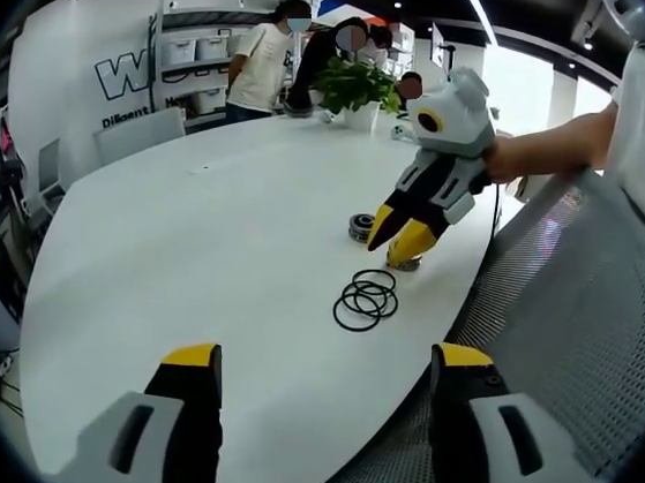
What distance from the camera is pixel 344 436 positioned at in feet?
0.42

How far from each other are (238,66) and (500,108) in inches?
197.57

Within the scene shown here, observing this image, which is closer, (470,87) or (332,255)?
(470,87)

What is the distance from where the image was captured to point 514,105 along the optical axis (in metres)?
3.20

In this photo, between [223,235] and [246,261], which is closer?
[246,261]

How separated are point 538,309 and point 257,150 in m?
0.70

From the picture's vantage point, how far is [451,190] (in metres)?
0.20

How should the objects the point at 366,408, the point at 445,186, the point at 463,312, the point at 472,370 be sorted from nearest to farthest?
the point at 472,370
the point at 366,408
the point at 445,186
the point at 463,312

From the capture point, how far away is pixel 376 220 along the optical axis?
0.25 meters

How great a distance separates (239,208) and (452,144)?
0.32 m

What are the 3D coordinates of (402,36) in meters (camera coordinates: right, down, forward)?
(1.322, -3.577, 2.945)

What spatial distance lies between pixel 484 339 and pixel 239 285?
259mm

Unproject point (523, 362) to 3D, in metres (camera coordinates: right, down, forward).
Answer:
(0.171, 0.106, 0.137)

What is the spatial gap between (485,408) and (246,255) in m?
0.28

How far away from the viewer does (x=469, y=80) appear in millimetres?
148

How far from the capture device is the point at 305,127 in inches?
36.43

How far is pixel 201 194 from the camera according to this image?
1.367 feet

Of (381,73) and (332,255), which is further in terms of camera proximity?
(381,73)

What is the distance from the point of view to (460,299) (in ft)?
0.75

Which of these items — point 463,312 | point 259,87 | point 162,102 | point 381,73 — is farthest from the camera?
point 162,102

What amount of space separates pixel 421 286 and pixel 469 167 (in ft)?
0.44

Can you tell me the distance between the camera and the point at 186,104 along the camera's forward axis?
195.4 centimetres

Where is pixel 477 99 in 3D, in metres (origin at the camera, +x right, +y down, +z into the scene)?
(0.133, -0.125, 0.155)
